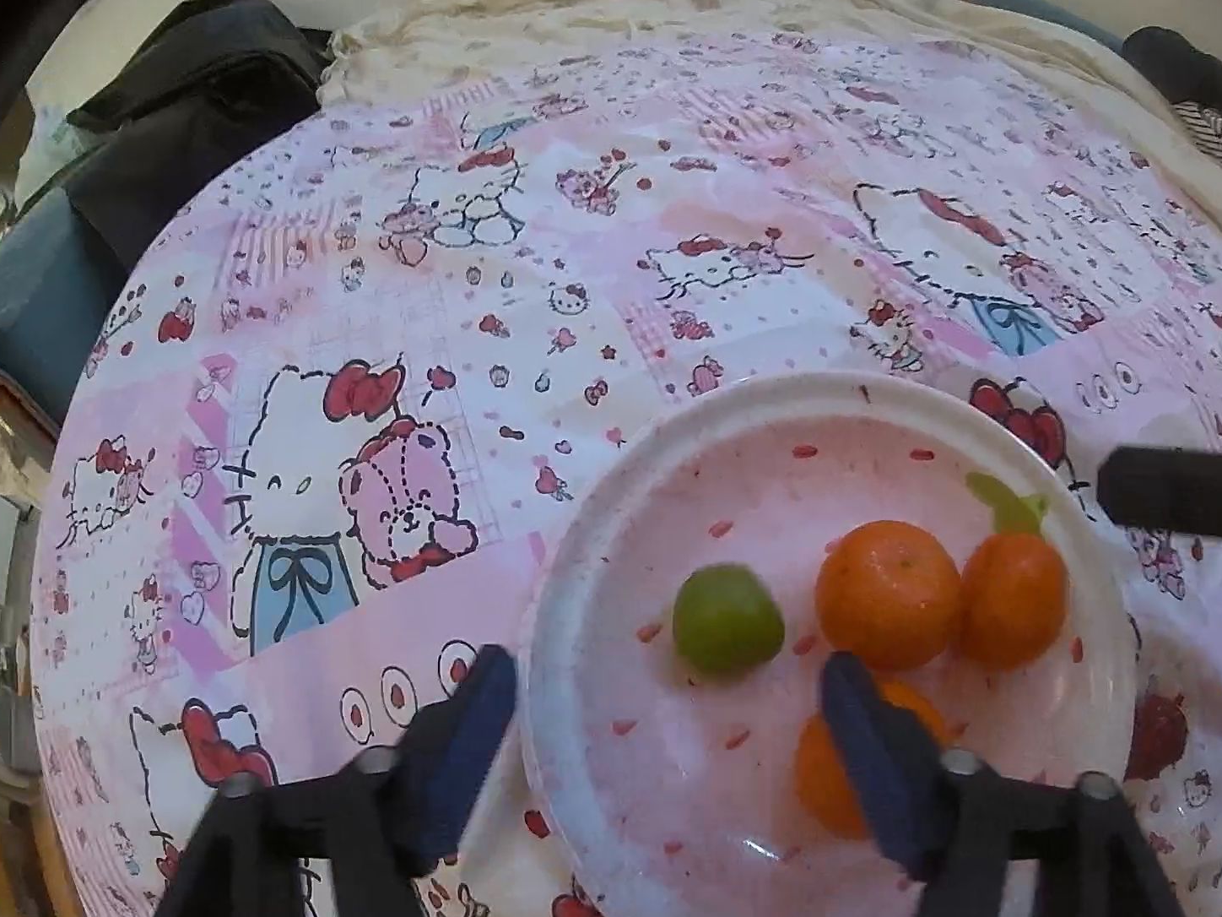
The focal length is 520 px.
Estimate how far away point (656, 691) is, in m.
0.148
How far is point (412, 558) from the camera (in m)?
0.150
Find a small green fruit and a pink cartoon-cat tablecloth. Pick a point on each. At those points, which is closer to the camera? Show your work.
Small green fruit: pixel (729, 620), depth ≈ 13.7 cm
Pink cartoon-cat tablecloth: pixel (580, 259), depth ≈ 22.3 cm
Compare the depths: 13.7 < 22.3
Closer: small green fruit
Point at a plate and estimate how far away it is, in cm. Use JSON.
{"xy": [917, 403], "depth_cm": 16.9}
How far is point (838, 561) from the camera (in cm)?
13.9
